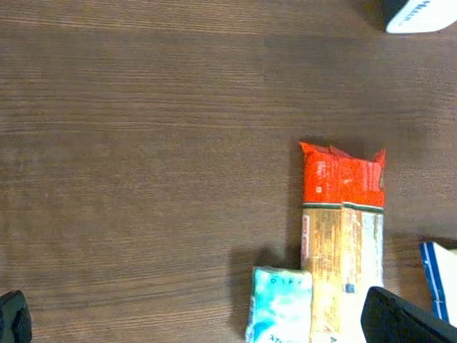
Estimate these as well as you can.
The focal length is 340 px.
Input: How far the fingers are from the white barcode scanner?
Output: 428 mm.
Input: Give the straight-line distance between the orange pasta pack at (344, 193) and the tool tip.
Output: 277 mm.
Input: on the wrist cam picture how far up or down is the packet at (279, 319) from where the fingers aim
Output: Down: 173 mm.
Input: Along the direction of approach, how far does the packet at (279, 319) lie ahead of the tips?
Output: 155 mm.
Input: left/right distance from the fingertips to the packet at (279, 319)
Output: Right: 74 mm.
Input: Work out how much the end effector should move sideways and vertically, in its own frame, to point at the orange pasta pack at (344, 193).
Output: Right: 143 mm, down: 78 mm.
